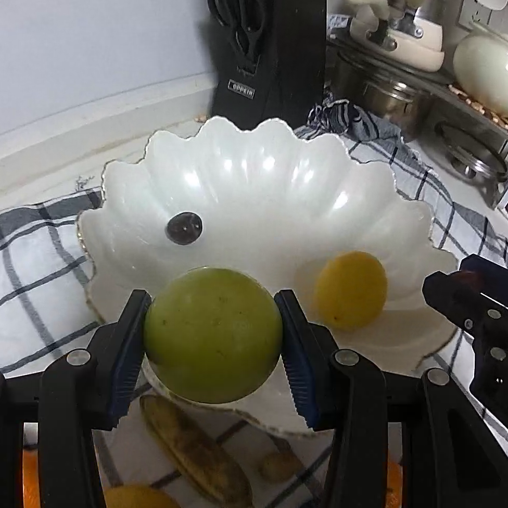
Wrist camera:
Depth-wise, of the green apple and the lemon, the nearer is the green apple.
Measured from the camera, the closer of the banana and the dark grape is the banana.
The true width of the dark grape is 3 cm.
